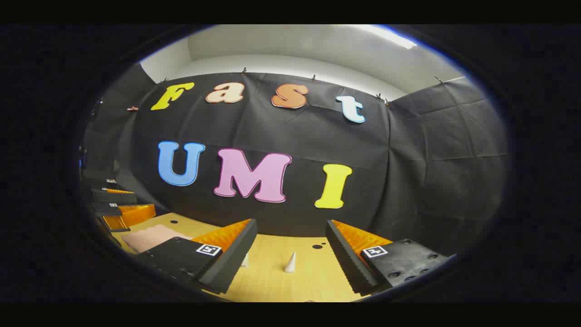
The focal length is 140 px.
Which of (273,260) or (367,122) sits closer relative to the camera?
(273,260)

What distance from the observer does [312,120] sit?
67.5 centimetres

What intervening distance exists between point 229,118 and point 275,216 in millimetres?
647

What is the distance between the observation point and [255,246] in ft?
1.980

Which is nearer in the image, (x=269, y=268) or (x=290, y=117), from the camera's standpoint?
(x=269, y=268)

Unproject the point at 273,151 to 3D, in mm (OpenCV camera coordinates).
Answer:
(-85, -125, 665)

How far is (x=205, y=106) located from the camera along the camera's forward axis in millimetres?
586

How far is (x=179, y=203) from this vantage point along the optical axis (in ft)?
2.015

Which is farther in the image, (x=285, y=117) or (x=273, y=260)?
(x=285, y=117)

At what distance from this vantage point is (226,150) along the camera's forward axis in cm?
63.1

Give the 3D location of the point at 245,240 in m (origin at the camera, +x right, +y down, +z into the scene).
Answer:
(-0.040, 0.066, 0.103)

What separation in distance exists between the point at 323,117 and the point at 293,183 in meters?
0.434

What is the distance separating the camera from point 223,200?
0.657 meters

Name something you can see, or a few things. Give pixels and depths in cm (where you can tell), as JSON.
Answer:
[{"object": "white cone-shaped cap", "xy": [290, 262], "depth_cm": 41.3}, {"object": "suitcase", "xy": [150, 237]}, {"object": "table", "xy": [272, 281]}]

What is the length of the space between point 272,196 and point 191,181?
0.473m

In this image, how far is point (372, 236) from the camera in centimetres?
9.1

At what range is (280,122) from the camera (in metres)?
0.658

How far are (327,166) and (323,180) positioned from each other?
8.7cm
